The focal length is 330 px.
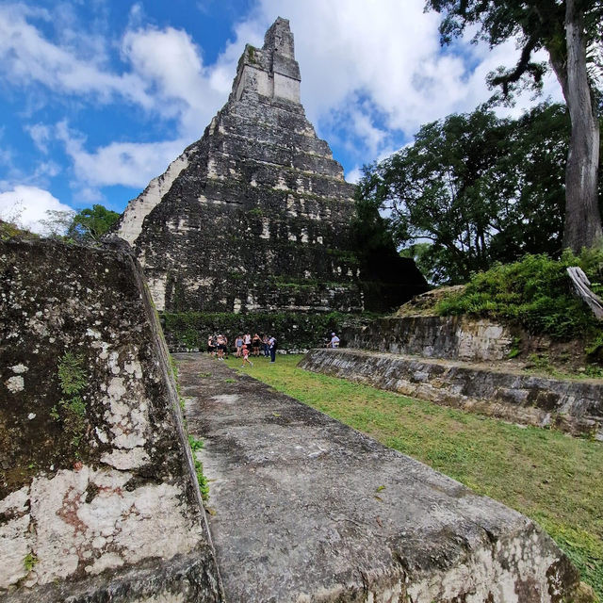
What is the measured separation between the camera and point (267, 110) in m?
19.2

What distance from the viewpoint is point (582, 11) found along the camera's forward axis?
30.7 ft

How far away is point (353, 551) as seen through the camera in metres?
1.08

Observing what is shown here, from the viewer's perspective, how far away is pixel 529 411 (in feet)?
12.5

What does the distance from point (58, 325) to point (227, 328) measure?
12710 millimetres

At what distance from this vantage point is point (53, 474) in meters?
0.93

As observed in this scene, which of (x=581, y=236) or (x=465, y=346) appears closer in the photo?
(x=465, y=346)

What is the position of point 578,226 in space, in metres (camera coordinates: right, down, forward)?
(7.69, -2.08, 9.12)

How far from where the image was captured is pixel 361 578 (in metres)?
0.99

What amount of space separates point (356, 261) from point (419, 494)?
16372mm

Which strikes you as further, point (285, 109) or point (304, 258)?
point (285, 109)

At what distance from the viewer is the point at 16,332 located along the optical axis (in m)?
1.03

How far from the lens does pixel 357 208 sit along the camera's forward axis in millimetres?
17703

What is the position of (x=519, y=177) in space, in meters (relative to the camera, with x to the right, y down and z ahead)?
(8.89, -5.05, 13.38)

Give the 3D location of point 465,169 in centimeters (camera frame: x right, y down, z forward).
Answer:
(764, -615, 1527)

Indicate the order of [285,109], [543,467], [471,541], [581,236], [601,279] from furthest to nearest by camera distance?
[285,109]
[581,236]
[601,279]
[543,467]
[471,541]

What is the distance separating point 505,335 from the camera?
5461mm

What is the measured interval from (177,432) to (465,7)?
57.9ft

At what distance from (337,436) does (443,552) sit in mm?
1113

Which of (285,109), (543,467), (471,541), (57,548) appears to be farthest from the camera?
(285,109)

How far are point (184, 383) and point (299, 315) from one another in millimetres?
10398

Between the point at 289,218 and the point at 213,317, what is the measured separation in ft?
21.7

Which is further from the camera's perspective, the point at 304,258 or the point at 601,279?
the point at 304,258
